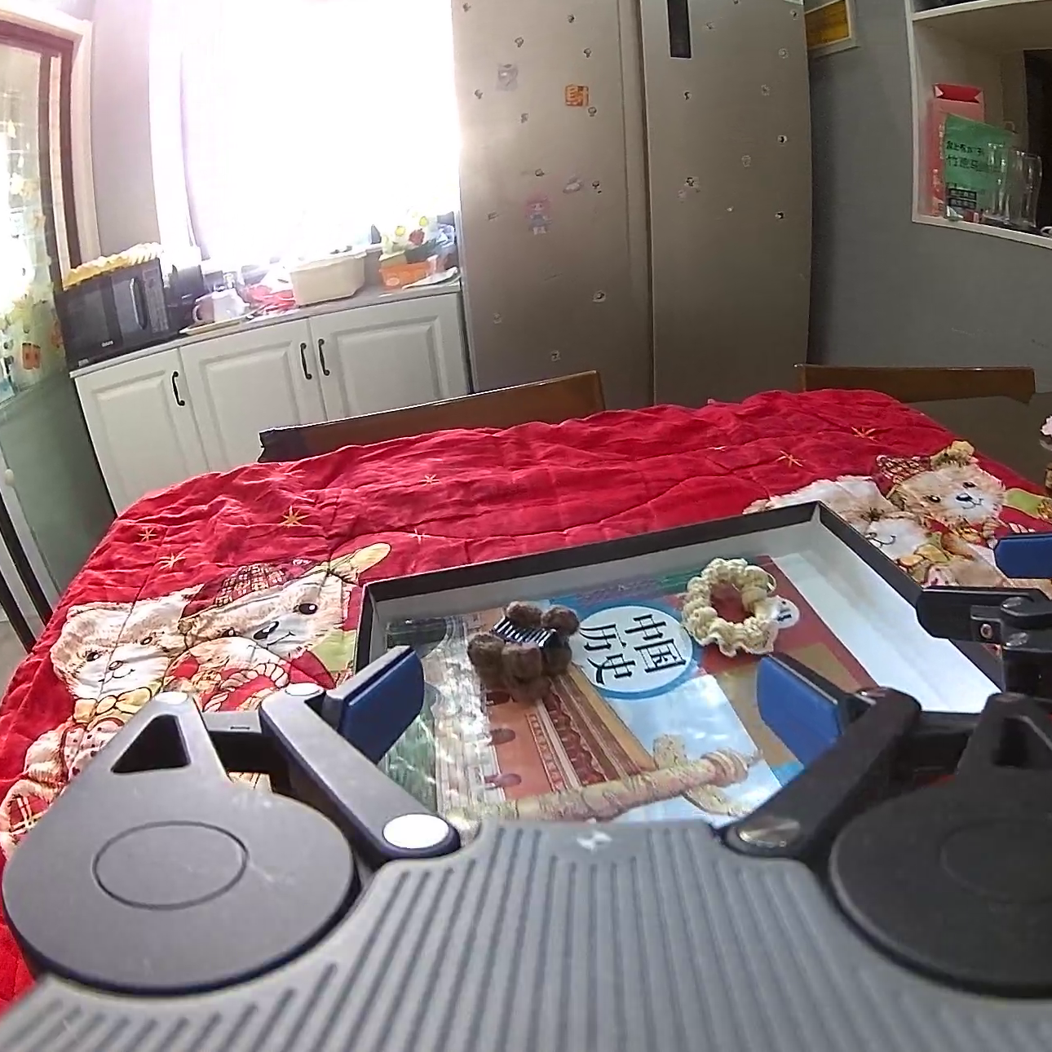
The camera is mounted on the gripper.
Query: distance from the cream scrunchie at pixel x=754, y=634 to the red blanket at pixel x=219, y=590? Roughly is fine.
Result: It comes to 39 centimeters.
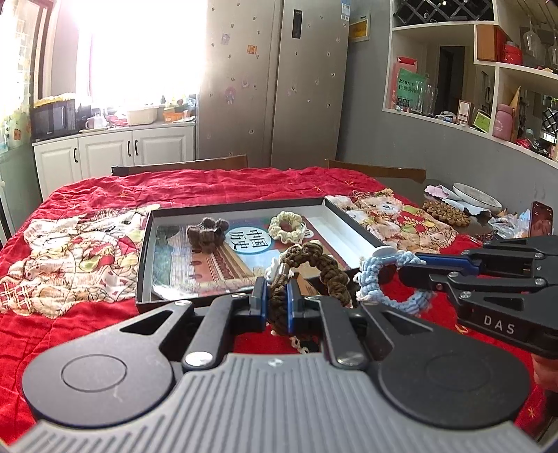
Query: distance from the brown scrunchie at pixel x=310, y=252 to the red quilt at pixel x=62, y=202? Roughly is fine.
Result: It comes to 60 centimeters.
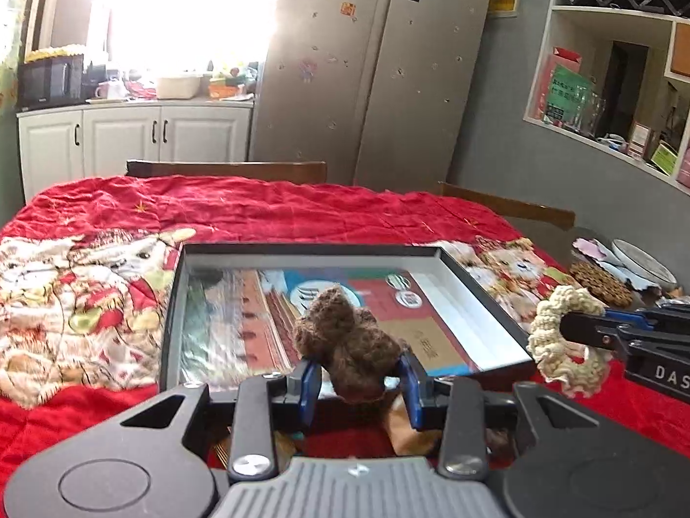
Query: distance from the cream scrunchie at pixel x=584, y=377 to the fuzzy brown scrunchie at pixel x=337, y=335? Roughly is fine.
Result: It comes to 16 centimeters.
